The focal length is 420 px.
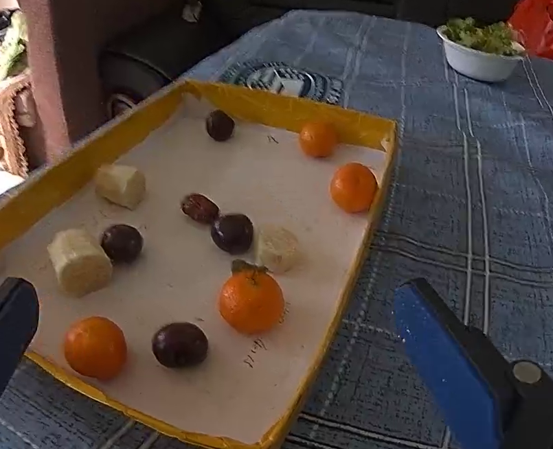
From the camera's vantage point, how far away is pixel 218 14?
1592 mm

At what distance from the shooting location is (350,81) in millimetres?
538

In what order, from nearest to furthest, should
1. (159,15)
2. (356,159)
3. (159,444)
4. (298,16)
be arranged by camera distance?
(159,444) < (356,159) < (298,16) < (159,15)

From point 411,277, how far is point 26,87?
160.5 centimetres

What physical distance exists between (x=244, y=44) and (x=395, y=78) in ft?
0.778

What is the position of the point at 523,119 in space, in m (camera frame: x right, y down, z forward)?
(0.298, -0.109, 0.429)

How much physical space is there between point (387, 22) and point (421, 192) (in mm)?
522

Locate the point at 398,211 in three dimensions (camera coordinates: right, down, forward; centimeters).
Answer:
(10.2, -0.9, 34.1)

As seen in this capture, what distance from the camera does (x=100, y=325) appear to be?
0.207 metres

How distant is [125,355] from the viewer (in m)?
0.212

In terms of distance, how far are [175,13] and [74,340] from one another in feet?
5.485

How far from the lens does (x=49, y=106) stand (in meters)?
1.331

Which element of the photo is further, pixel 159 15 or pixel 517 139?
pixel 159 15

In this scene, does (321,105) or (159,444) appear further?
(321,105)

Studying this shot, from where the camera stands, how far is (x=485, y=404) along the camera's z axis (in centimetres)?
7.0

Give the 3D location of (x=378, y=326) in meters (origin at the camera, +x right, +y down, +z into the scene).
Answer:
(0.065, 0.065, 0.256)

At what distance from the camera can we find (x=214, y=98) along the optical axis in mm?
425

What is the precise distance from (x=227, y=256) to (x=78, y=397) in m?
0.139

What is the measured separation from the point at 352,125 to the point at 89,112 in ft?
4.341

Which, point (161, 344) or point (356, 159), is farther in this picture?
point (356, 159)

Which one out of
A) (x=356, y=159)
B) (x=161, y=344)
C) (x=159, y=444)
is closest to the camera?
(x=159, y=444)

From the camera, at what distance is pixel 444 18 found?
1.342 meters

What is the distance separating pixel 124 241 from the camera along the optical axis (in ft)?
0.880
